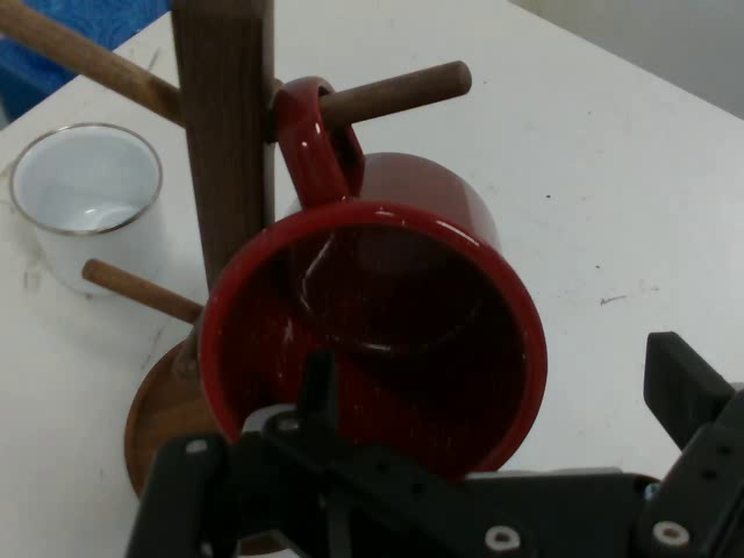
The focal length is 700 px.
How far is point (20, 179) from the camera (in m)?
0.407
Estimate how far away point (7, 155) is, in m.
0.504
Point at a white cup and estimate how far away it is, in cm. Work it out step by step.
Location: (86, 183)
Opposite edges: (84, 123), (90, 293)
Size in the image = √((90 - 84)² + (293 - 123)²) = 170 px
Physical size ≈ 10.3 cm
Depth = focal length × physical size / size in the image = 700 × 10.3 / 170 = 42.4 cm
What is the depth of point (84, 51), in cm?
18.4
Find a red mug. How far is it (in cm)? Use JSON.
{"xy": [388, 276], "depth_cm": 25.7}
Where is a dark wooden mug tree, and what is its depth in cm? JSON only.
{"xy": [221, 105], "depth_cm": 18.6}
